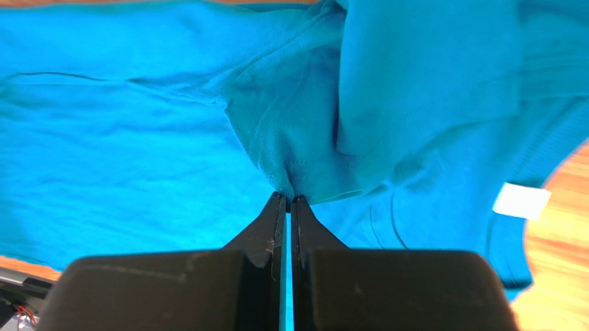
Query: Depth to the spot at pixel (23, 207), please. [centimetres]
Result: around 32.8 centimetres
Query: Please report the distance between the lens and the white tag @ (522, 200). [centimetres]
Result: around 19.3 centimetres
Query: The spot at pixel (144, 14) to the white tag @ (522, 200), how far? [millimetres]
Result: around 264 millimetres
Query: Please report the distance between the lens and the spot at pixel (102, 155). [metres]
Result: around 0.255 metres
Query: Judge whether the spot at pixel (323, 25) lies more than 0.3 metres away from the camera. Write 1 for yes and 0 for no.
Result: 0
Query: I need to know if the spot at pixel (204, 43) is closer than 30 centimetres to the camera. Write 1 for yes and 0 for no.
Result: 1
